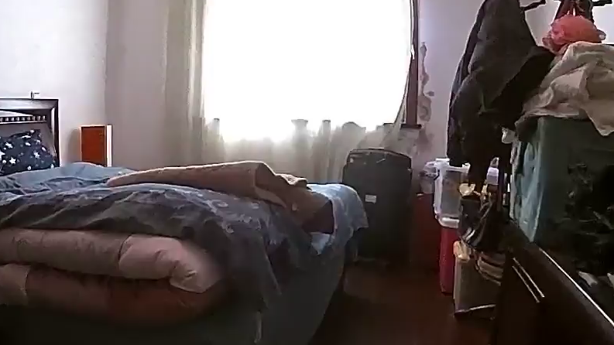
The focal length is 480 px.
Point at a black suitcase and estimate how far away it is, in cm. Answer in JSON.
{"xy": [378, 173], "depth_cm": 290.9}
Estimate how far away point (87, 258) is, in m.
0.898
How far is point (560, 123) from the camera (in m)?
0.976
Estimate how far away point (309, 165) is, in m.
3.343
